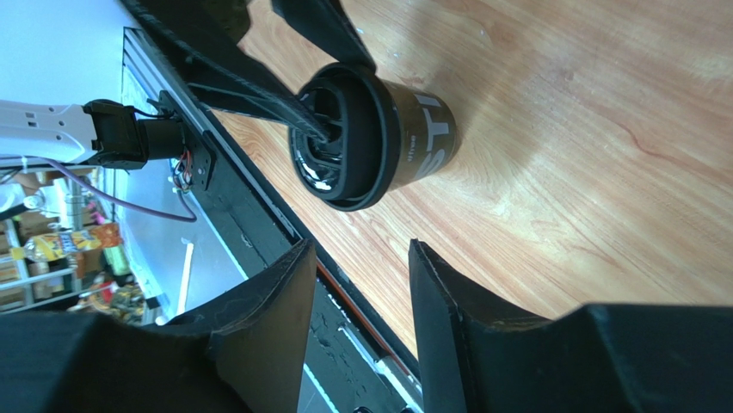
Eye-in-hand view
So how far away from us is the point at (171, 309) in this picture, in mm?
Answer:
About 806 mm.
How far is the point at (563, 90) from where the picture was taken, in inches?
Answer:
Around 8.8 in.
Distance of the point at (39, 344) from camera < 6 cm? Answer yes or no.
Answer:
yes
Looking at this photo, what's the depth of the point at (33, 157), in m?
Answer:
Maybe 0.457 m.
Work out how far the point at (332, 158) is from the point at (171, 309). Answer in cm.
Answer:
Somewhere around 76.1 cm.
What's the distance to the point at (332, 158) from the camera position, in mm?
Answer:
Depth: 211 mm.
